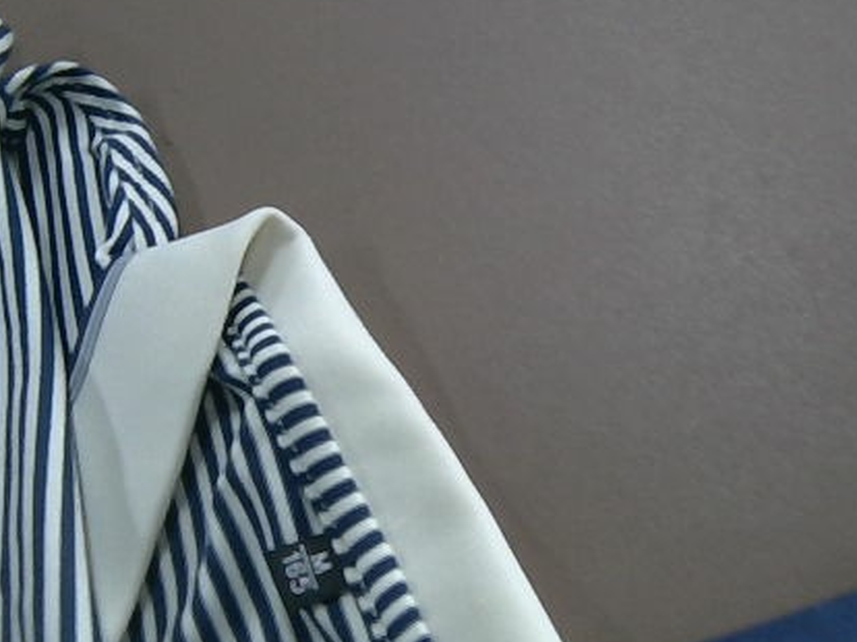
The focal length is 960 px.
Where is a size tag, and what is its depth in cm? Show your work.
Pixel: (309, 576)
Edges: (297, 541), (317, 604)
Apparent size = sqrt((317 - 297)**2 + (604 - 541)**2) = 66 px
Physical size ~ 1.3 cm
Depth = focal length * physical size / apparent size = 960 * 1.3 / 66 = 18.9 cm
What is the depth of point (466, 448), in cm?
21.0
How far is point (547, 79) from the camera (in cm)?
25.8
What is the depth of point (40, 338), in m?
0.237
